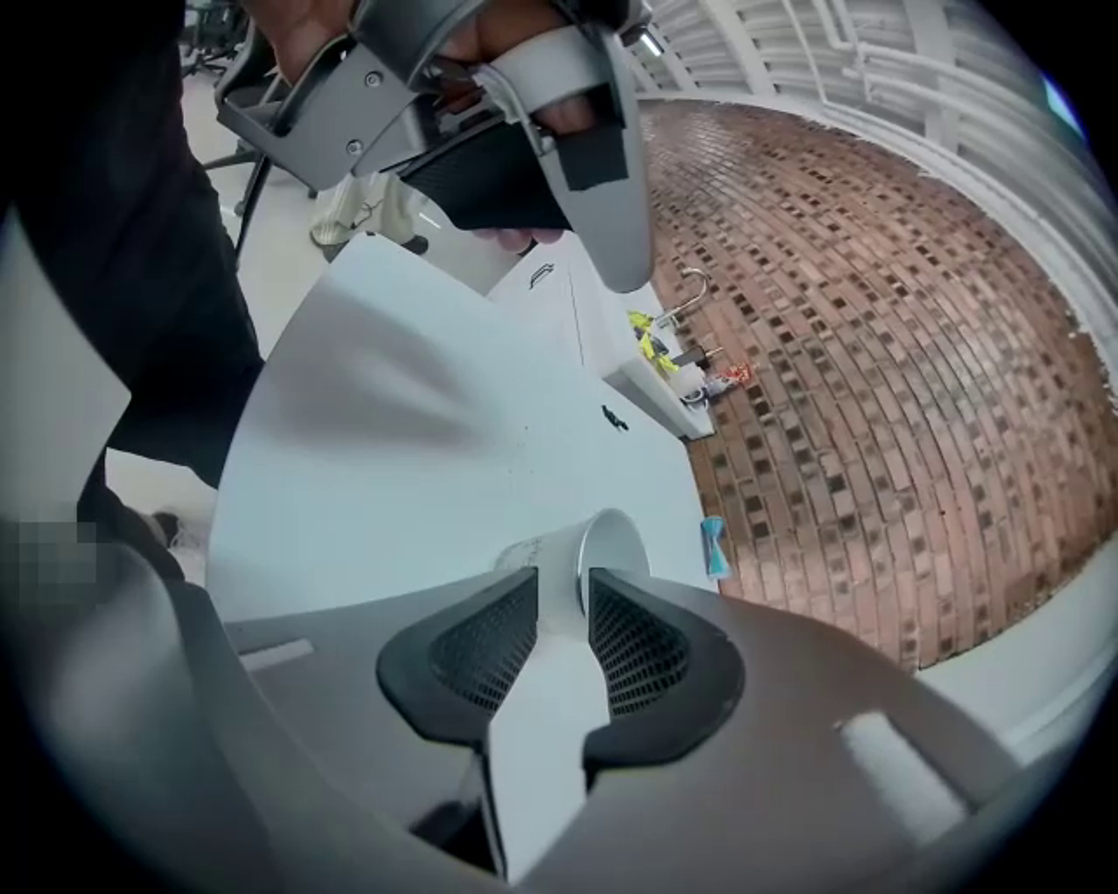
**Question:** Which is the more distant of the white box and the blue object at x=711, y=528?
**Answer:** The white box

